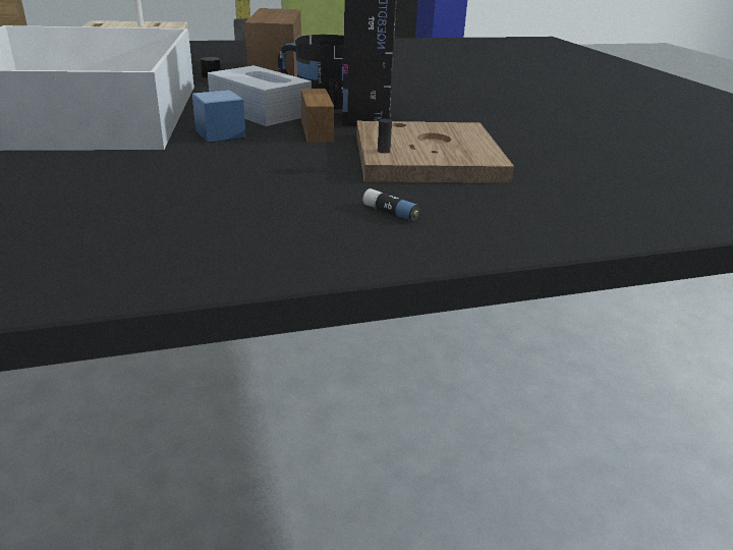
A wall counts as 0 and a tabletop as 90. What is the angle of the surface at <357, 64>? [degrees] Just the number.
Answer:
0
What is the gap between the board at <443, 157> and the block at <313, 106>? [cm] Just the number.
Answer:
3
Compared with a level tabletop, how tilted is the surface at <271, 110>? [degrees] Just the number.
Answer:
90
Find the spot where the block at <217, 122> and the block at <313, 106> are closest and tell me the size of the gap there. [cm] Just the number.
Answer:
7
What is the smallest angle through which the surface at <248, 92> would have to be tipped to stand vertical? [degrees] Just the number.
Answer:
1
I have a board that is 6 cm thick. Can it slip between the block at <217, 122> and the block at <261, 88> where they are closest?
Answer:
no
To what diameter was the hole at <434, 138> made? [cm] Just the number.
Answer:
4
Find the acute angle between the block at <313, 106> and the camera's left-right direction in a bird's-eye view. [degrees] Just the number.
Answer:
80
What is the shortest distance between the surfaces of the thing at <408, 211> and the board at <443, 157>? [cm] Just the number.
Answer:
5
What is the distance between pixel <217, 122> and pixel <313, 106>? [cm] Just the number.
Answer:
10
